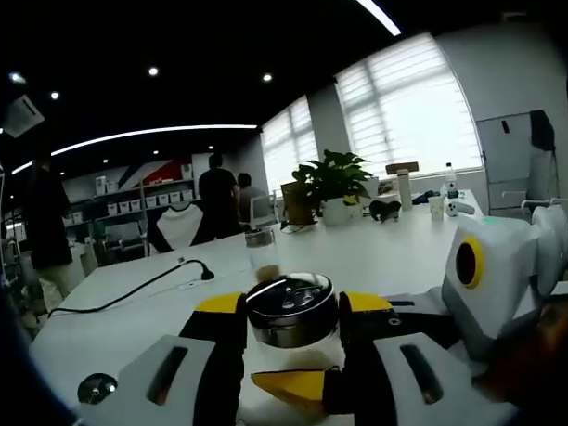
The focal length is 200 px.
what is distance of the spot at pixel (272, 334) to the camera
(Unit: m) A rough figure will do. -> About 0.09 m.
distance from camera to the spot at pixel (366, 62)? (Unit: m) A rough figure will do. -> That's 1.93 m.
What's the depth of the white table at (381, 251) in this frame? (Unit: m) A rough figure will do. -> Estimated at 0.44 m.
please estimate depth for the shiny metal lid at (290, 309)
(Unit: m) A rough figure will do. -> It's 0.09 m away.
